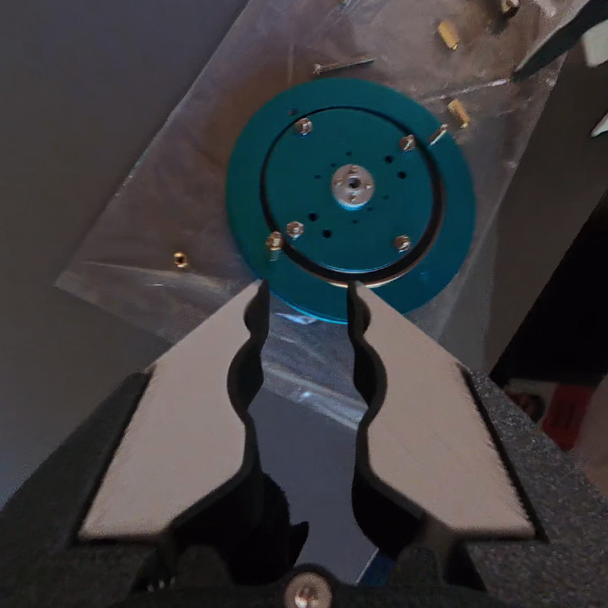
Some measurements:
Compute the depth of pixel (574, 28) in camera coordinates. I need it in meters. 0.204 meters.
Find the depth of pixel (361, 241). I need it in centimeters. 19.5 centimeters.
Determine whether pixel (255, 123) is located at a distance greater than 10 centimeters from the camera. Yes.
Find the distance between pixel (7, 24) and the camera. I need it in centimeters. 22.0 centimeters.
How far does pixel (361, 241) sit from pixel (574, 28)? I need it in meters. 0.145 meters.
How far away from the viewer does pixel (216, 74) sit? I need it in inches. 9.1 inches.
